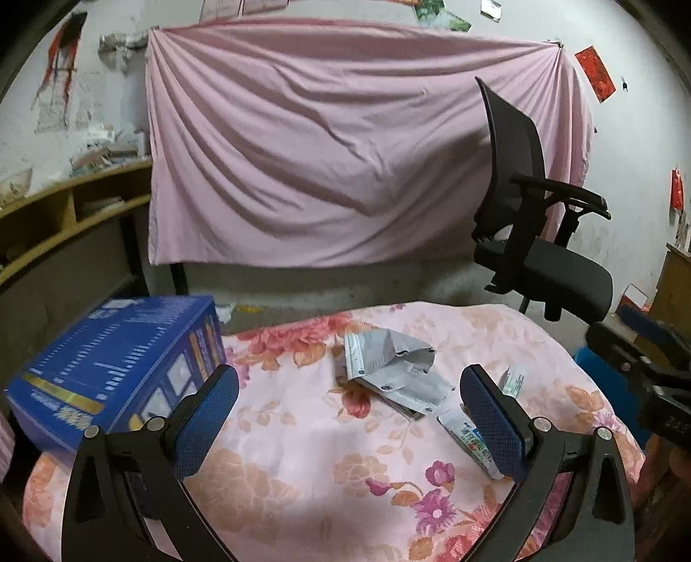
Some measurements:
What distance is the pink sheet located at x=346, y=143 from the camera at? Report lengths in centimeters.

82.7 centimeters.

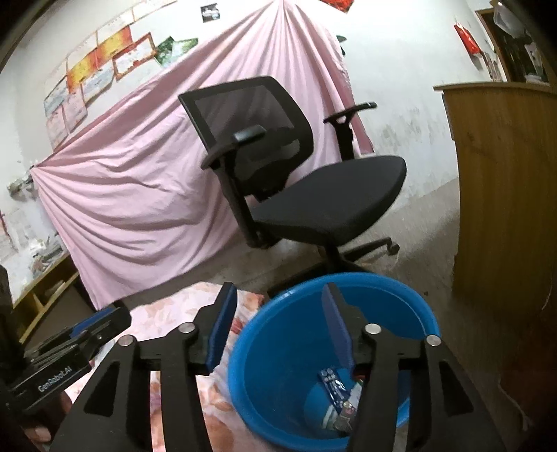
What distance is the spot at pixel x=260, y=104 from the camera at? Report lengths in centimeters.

72.8 centimeters.

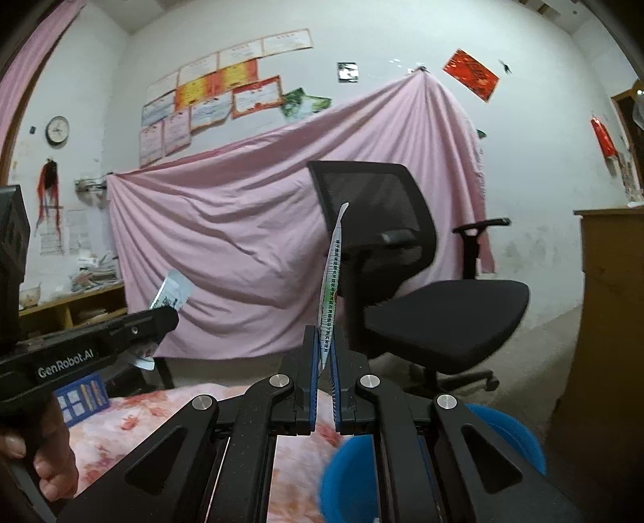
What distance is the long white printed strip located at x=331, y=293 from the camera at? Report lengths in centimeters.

11.2 centimeters.

